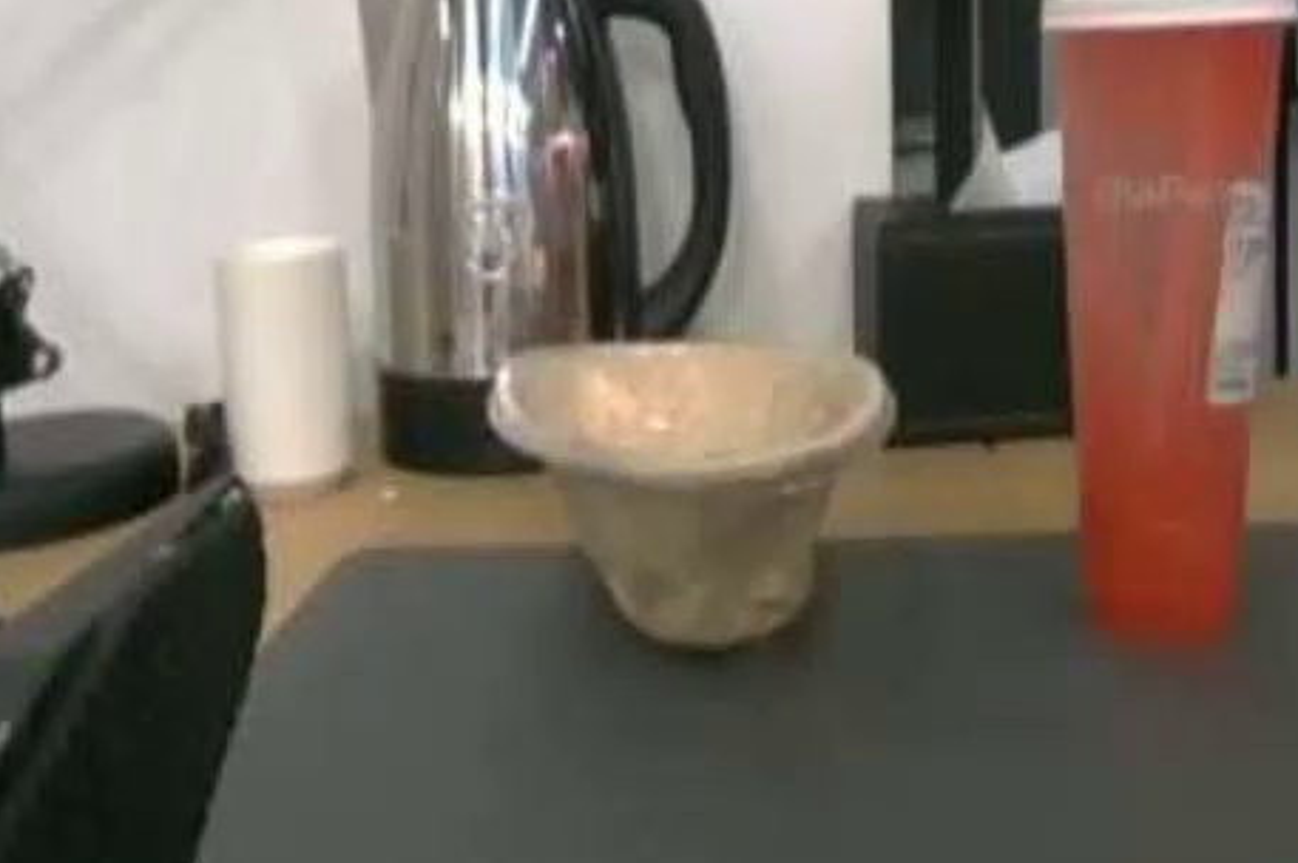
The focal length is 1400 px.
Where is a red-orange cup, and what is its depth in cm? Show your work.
Position in the image: (1163, 32)
Opposite edges: (1070, 293), (1268, 280)
Size in pixels = √((1268 − 1070)² + (293 − 280)²) = 198 px
Actual size ≈ 6.7 cm
Depth = focal length × actual size ÷ size in pixels = 1400 × 6.7 ÷ 198 = 47.4 cm
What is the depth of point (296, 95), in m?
0.899
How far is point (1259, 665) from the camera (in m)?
0.487
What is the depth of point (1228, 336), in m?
0.482
